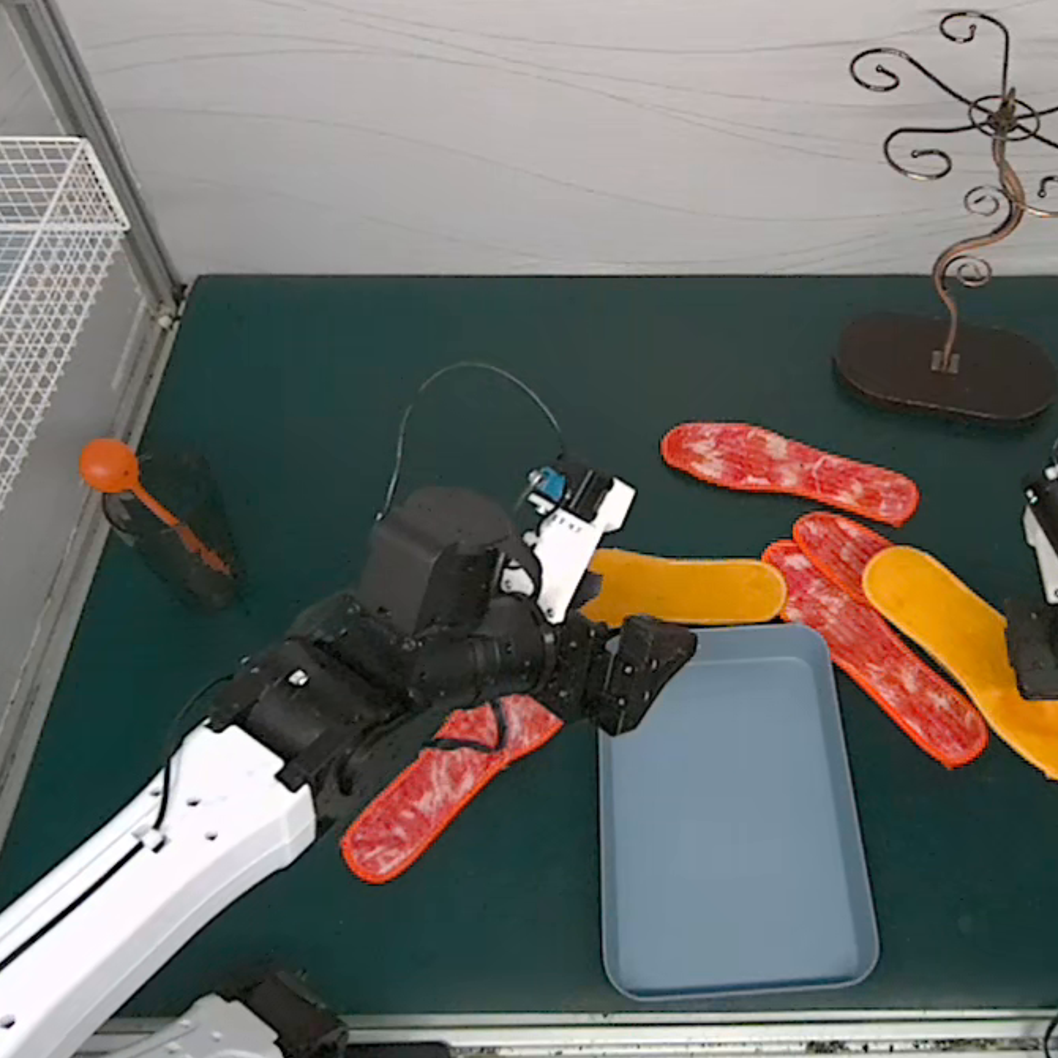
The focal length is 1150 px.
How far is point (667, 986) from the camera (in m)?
0.786
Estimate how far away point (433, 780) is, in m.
0.886
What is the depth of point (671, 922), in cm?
82.2
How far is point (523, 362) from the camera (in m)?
1.185
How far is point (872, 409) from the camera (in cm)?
114.4
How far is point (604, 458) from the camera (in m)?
1.089
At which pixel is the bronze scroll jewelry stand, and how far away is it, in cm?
(919, 360), 115.4 cm
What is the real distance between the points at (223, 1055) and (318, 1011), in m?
0.083
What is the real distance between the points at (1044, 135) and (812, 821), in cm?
56.3
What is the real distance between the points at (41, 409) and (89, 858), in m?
0.339
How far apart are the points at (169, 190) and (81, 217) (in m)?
0.443
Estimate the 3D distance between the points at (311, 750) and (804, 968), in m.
0.447
